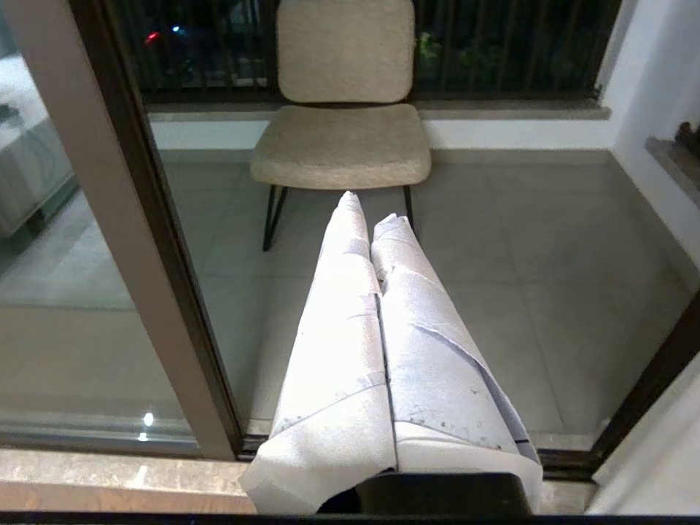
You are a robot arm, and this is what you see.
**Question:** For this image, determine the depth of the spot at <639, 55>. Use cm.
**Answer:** 195.2

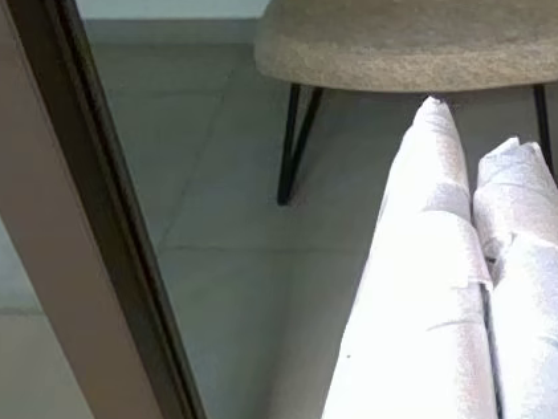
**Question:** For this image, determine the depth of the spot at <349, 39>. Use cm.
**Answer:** 161.7

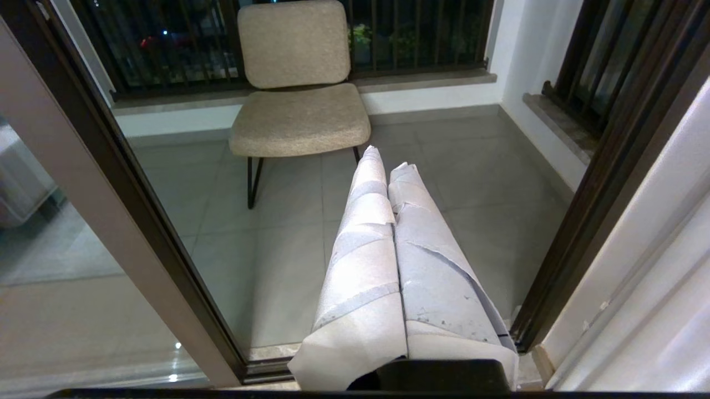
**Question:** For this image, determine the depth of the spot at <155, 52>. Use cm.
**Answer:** 197.0

